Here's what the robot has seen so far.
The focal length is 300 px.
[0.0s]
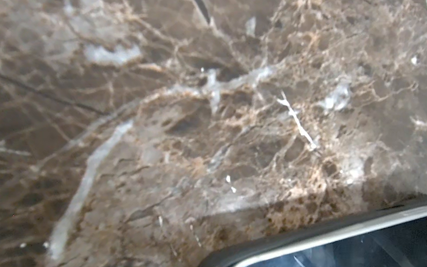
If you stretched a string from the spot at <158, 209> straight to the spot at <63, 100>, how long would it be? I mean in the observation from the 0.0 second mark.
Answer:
roughly 4.0 centimeters
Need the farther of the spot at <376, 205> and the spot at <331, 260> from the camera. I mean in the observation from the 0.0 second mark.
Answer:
the spot at <376, 205>
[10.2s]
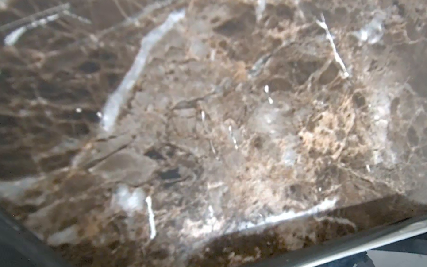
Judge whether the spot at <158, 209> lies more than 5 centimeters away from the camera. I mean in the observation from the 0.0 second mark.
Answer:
yes
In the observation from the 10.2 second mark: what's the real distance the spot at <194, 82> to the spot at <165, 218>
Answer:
roughly 4.2 centimeters
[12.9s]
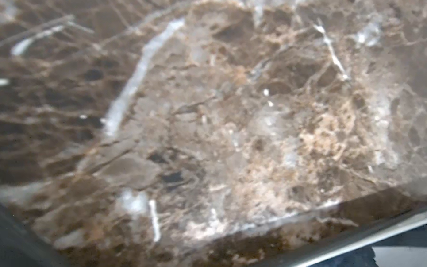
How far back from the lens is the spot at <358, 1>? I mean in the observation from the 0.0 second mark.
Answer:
roughly 13.3 centimeters
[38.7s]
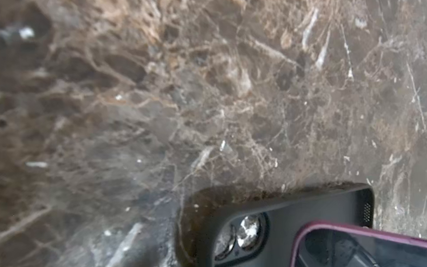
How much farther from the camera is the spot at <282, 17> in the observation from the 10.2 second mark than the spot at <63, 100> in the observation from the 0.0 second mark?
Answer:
2.9 centimeters
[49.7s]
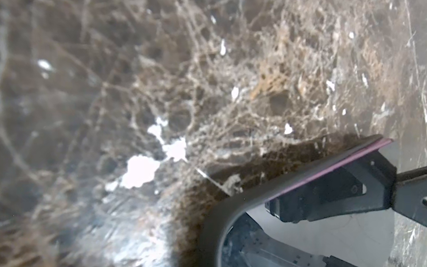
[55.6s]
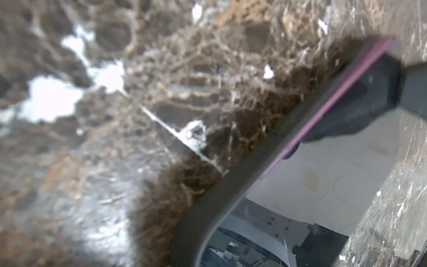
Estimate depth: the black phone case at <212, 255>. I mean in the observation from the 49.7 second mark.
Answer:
roughly 8.3 centimeters
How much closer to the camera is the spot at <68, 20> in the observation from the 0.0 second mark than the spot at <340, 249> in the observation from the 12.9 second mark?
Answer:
2.2 centimeters
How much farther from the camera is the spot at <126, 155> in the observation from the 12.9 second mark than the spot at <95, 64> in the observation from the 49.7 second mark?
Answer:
2.1 centimeters
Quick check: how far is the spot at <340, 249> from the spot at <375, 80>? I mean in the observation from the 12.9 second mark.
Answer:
roughly 7.3 centimeters
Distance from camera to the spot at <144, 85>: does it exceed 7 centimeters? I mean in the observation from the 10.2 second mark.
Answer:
yes
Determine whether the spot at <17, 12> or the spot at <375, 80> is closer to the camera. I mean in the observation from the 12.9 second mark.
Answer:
the spot at <17, 12>
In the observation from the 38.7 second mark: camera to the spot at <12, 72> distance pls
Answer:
roughly 8.1 centimeters
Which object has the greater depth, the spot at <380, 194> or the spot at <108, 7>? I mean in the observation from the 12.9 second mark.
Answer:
the spot at <380, 194>
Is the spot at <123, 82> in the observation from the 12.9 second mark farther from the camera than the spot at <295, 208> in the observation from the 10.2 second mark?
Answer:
no
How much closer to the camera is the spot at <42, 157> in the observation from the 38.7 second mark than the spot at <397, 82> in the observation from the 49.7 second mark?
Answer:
12.8 centimeters
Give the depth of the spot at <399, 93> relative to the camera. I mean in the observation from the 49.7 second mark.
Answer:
roughly 21.6 centimeters
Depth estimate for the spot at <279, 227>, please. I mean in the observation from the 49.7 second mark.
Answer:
roughly 10.1 centimeters
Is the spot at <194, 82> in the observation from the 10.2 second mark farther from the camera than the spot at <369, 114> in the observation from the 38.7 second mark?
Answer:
no
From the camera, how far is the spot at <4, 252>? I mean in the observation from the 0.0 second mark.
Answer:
roughly 7.5 centimeters
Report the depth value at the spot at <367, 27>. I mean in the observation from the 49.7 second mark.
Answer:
roughly 17.1 centimeters
